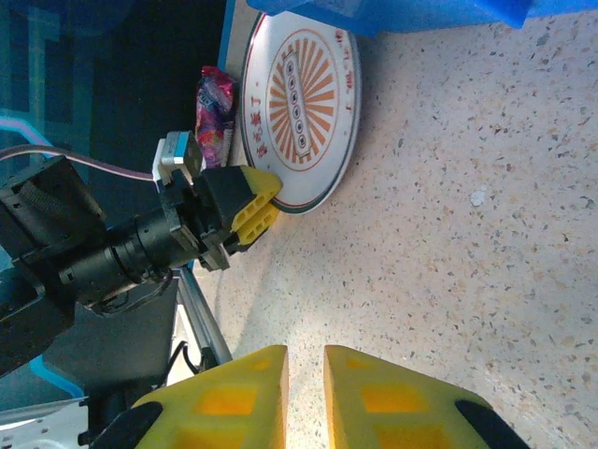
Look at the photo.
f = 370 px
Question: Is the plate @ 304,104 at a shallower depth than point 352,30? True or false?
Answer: false

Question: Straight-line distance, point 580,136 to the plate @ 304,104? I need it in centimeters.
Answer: 20.7 cm

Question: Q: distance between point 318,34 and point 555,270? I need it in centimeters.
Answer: 22.8 cm

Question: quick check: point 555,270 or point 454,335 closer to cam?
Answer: point 555,270

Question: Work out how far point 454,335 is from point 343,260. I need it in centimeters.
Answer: 10.0 cm

